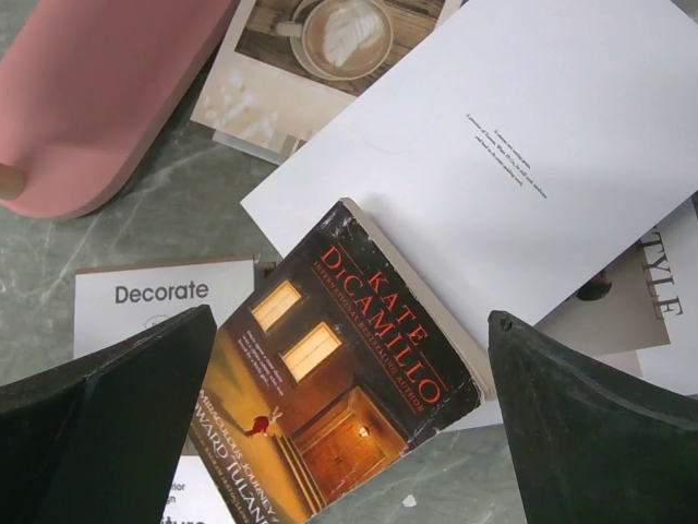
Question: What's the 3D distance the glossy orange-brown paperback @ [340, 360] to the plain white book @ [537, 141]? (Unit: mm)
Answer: 171 millimeters

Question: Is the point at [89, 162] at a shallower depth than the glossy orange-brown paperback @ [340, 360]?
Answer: Nope

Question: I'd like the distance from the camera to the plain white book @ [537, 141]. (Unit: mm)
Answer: 273 millimeters

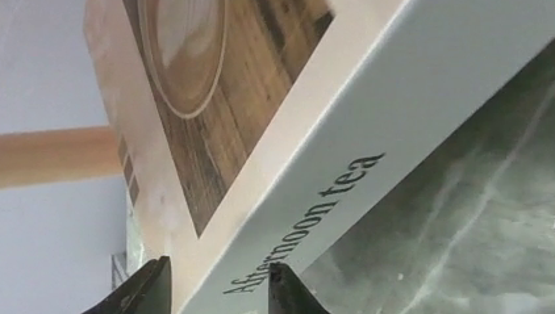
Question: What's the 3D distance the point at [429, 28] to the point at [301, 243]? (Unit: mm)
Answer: 87 millimeters

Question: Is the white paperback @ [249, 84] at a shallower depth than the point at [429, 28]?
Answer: Nope

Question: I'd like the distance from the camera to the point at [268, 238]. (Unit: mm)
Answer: 158 millimeters

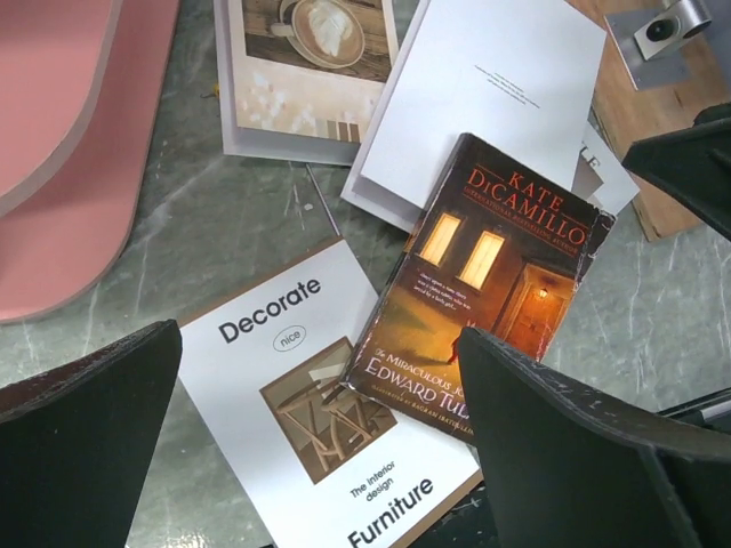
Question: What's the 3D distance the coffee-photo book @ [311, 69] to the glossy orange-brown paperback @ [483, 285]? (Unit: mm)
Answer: 217 millimeters

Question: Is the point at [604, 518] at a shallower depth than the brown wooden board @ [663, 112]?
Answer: Yep

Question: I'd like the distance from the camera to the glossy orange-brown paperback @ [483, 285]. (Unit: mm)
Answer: 360 millimeters

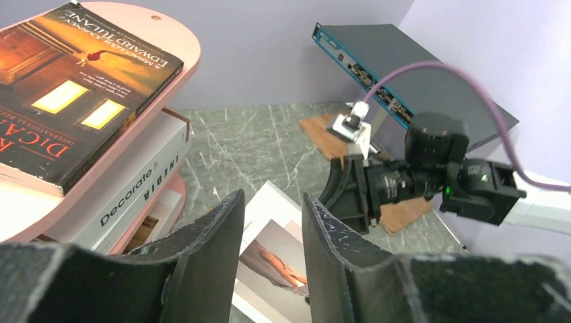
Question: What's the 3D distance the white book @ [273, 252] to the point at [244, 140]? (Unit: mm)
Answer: 476 millimeters

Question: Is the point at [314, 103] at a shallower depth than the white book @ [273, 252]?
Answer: Nope

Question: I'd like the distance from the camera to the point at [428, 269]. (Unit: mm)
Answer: 32 millimeters

